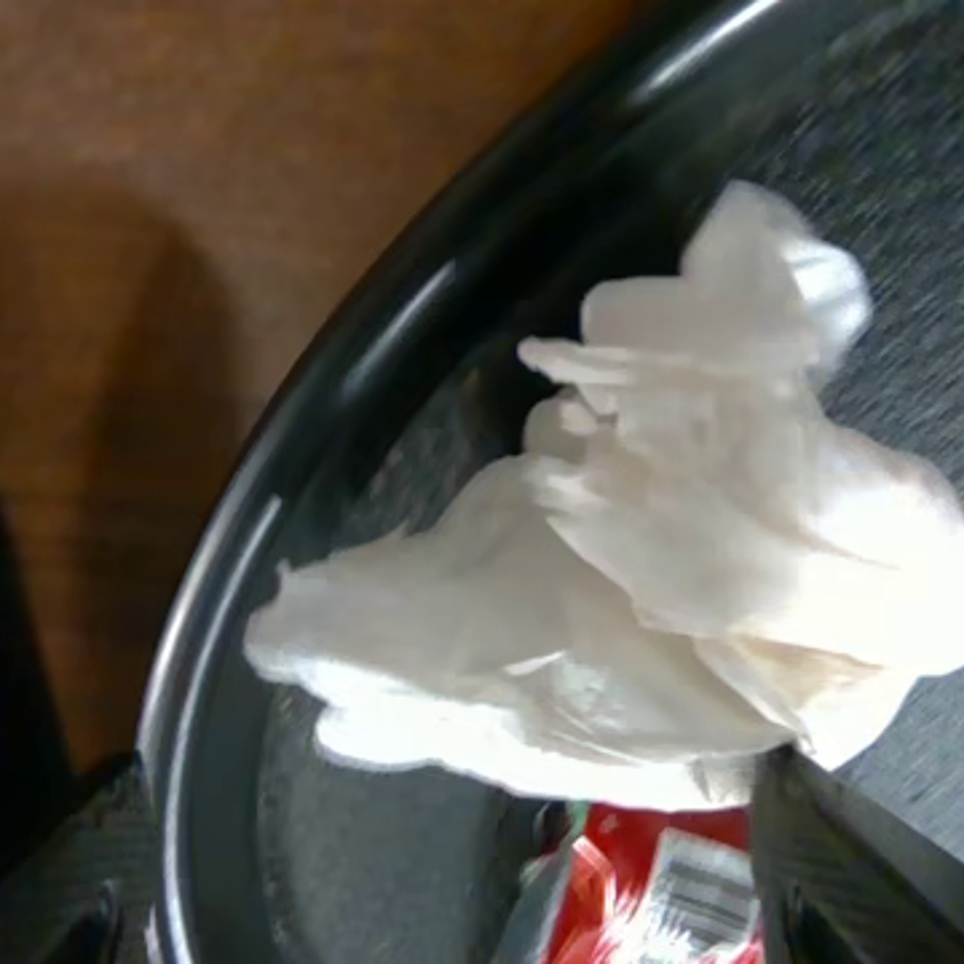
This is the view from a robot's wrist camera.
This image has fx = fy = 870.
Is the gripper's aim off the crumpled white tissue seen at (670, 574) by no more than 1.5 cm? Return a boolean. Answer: false
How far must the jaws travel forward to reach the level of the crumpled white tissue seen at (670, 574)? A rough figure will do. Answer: Estimated 1 cm.
